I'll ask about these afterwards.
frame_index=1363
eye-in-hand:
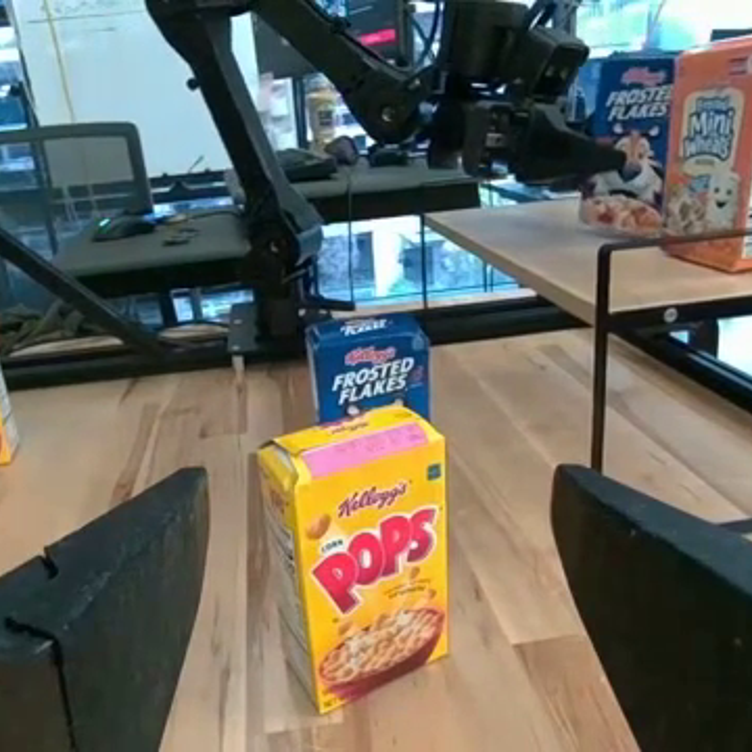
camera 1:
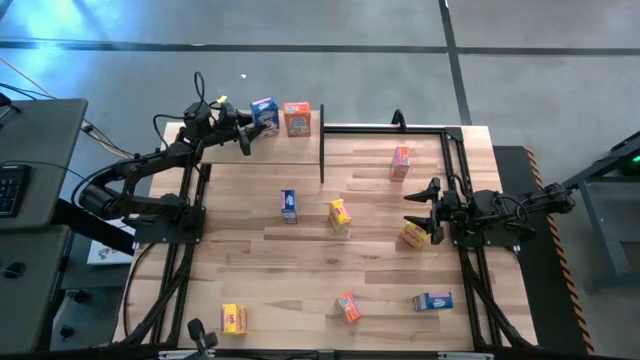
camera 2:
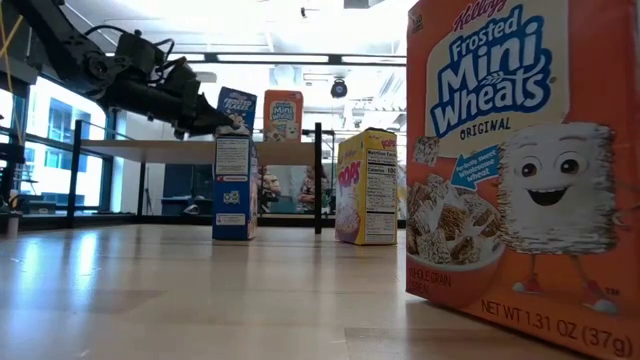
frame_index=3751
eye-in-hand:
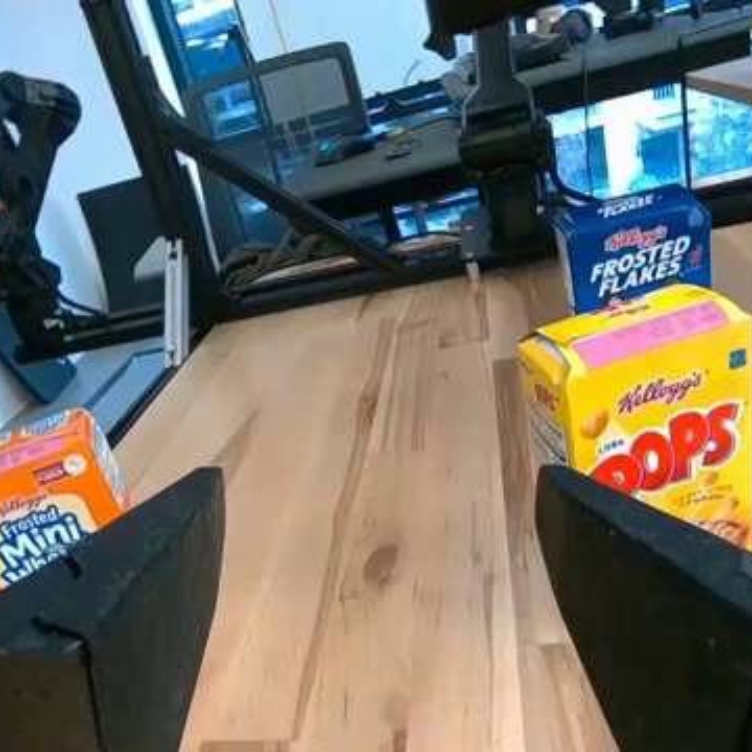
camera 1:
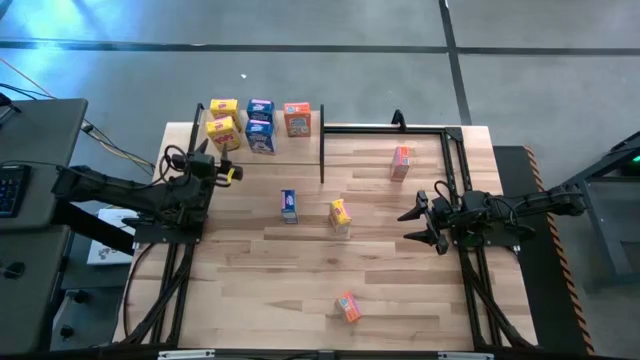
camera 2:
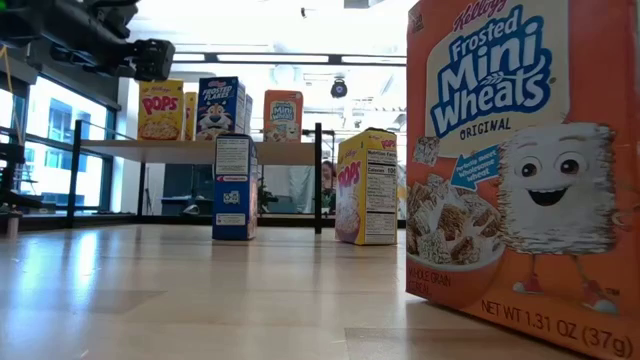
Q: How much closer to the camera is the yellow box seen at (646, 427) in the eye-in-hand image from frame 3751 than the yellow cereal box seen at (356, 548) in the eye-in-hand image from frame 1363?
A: 3.9 cm
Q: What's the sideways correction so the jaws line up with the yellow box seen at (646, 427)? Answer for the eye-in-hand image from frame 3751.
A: Right: 10.6 cm
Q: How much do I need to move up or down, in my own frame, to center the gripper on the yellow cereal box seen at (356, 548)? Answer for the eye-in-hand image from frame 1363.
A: Down: 11.2 cm
